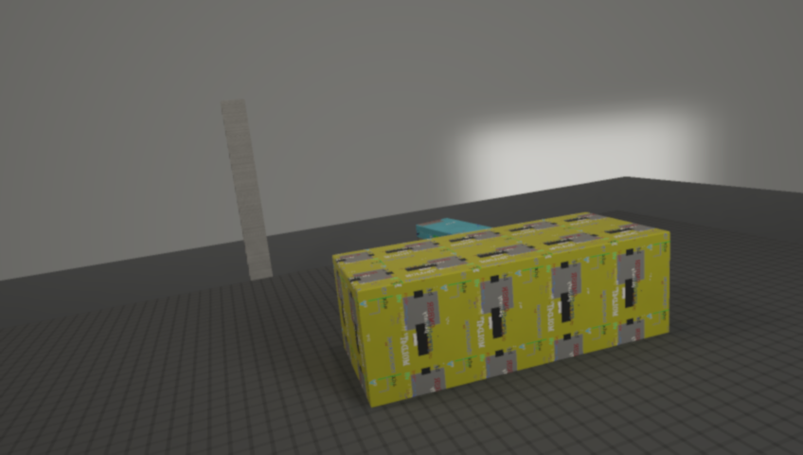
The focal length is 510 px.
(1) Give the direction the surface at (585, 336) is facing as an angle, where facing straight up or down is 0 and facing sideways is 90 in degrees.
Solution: 90
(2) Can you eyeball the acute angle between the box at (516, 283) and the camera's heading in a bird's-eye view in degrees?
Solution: 75
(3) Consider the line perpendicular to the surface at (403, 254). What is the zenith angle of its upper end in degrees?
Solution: 0
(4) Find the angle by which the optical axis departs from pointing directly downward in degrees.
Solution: 78
